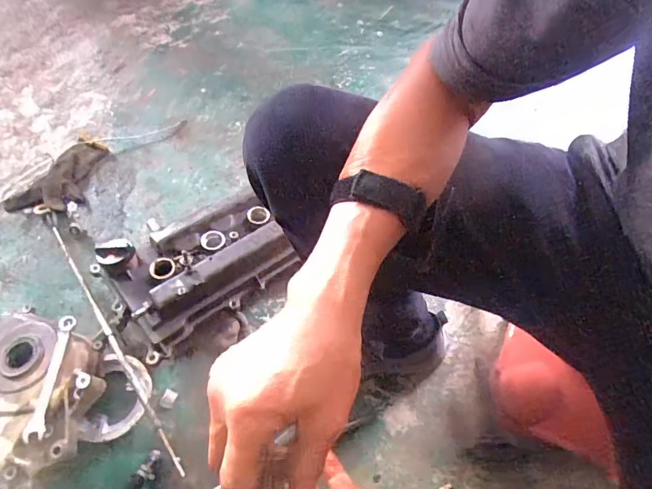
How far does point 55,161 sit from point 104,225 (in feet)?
0.576

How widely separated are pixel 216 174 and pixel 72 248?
0.940 ft

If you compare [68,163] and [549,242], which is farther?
[68,163]

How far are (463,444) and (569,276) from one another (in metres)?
0.341

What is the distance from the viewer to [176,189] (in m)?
0.851

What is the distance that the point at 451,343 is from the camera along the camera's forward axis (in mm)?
713

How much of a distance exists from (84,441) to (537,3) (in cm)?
67.7

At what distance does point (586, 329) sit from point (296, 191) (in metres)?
0.300

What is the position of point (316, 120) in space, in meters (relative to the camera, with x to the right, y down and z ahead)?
(-0.009, -0.112, 0.399)

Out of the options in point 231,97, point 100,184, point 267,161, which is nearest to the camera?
point 267,161

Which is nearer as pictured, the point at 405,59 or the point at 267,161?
the point at 267,161

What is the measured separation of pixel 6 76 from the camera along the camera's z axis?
96.9cm

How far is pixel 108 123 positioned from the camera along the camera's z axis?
3.007 ft

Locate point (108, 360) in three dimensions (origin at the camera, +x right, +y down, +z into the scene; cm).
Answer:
(-32.0, 17.1, 65.2)

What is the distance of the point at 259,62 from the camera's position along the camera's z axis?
3.345 feet

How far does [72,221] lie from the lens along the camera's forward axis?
79.6cm

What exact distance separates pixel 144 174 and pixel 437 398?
661mm

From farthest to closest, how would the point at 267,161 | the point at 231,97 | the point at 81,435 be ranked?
the point at 231,97
the point at 81,435
the point at 267,161

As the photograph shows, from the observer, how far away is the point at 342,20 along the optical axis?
3.725ft

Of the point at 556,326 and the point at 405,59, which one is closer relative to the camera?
the point at 556,326

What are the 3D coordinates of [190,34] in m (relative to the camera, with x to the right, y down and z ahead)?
(-0.330, -0.513, 1.078)

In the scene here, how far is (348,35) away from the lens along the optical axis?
111.3 centimetres

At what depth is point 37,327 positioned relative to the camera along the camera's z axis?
62.8cm
